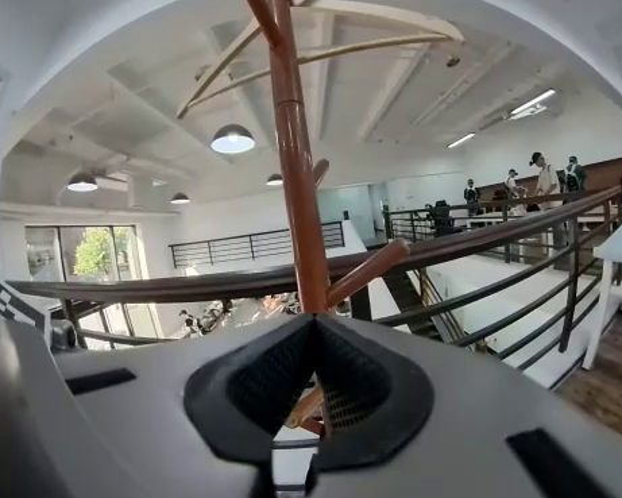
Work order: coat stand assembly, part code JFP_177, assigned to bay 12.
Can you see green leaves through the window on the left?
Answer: Yes, you can.
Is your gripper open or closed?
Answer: My gripper looks closed, with its black fingertips meeting.
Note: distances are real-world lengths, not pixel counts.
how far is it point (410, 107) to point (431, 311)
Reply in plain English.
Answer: Best guess: 501 cm.
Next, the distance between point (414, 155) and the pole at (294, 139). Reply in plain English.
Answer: About 671 cm apart.
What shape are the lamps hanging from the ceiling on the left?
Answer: Dome-shaped
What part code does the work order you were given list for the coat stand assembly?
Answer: The part code listed is JFP_177.
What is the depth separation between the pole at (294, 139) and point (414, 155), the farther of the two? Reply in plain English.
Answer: Approximately 523 cm.
